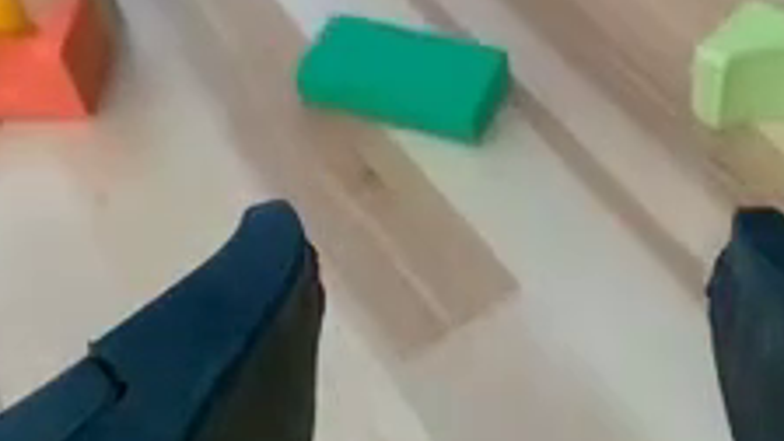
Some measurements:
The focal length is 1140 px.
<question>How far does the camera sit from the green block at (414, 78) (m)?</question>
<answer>0.342 m</answer>
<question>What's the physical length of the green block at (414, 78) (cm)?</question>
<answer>6.3 cm</answer>
